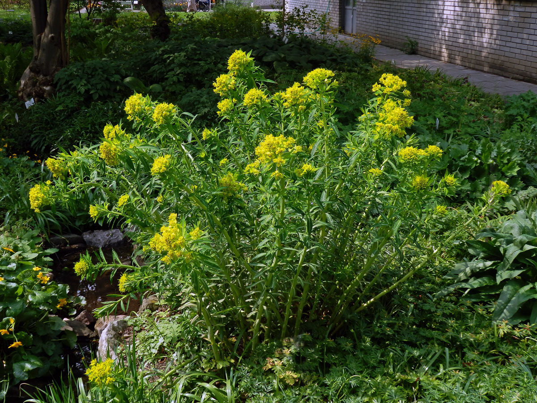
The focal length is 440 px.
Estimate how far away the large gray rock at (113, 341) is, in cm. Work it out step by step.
Edges: (120, 315), (103, 361)
True span ≈ 34.9 cm
Span in the image = √((120 − 103)² + (361 − 315)²) = 49 px
Depth = focal length × true span / span in the image = 440 × 34.9 / 49 = 313.4 cm
